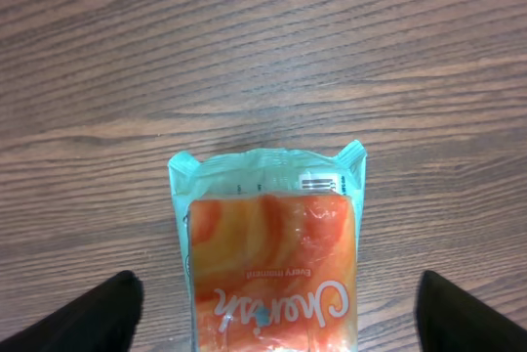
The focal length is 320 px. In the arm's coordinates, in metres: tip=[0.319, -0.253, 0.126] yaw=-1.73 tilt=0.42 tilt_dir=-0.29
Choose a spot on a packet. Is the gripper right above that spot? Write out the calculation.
Packet: pixel (268, 201)
Going straight down, the gripper lands at: (270, 289)
Offset right in the picture ≈ -0.001 m
Offset up in the picture ≈ 0.025 m
Picture right, in the arm's axes = (cos(yaw), sin(yaw)) = (cos(-1.73), sin(-1.73)) = (-0.159, -0.987)
Picture up, in the arm's axes = (-sin(yaw), cos(yaw)) = (0.987, -0.159)
Move = offset right * picture right + offset up * picture up = -0.001 * (-0.159, -0.987) + 0.025 * (0.987, -0.159) = (0.025, -0.003) m
Target = tip + move = (0.319, -0.253) + (0.025, -0.003) = (0.344, -0.256) m
Length of the move = sqrt(0.025^2 + (-0.003)^2) = 0.025 m
Lined up (within 0.02 m)? 0.025 >= 0.02, so no
